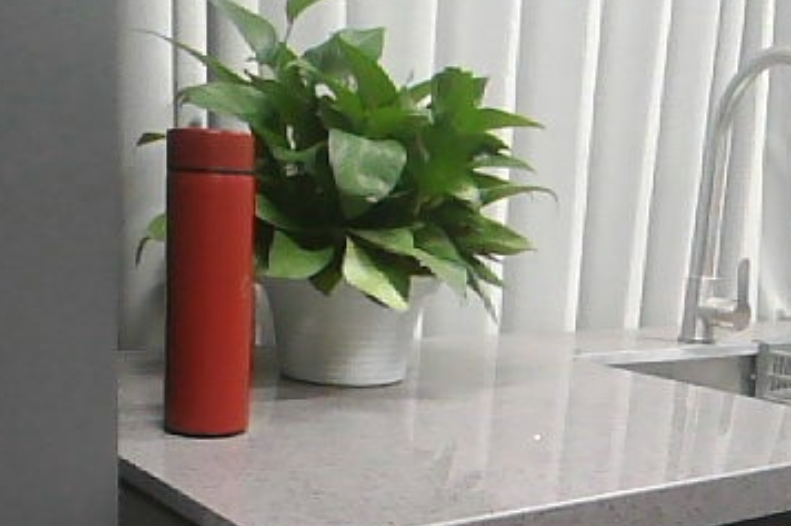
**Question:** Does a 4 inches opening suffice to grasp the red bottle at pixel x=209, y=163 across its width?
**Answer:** Yes

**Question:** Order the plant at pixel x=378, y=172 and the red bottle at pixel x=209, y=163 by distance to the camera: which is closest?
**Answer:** red bottle

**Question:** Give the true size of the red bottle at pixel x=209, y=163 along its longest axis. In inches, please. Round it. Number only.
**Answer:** 10

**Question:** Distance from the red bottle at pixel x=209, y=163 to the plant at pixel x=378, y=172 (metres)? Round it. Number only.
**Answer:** 0.24

